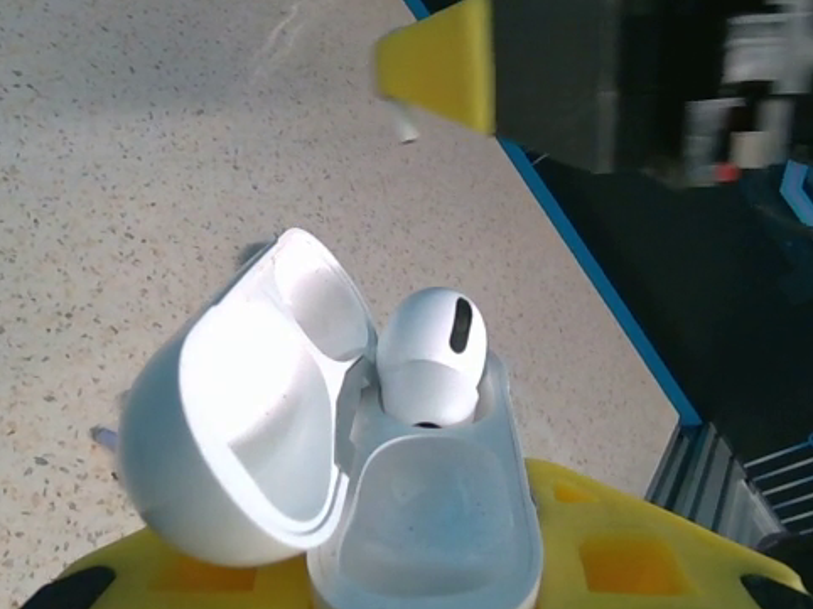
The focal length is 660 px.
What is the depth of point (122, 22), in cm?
42.0
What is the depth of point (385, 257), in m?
0.485
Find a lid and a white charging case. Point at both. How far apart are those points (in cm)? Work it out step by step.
Lid: at (233, 474), depth ≈ 5.2 cm
White charging case: at (263, 454), depth ≈ 6.1 cm
Difference across the image ≈ 0.1 cm
Depth difference = 6.1 - 5.2 = 0.9 cm
Straight-line distance = sqrt(difference across the image^2 + depth difference^2) = sqrt(0.1^2 + 0.9^2) = 0.9 cm
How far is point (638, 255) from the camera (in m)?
0.762
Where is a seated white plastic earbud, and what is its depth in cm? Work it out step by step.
Position in the image: (432, 344)
Opposite edges: (376, 357), (486, 357)
Size in the image = 486 - 376 = 110 px
Real size ≈ 1.5 cm
Distance from the camera = focal length * real size / size in the image = 660 * 1.5 / 110 = 9.0 cm
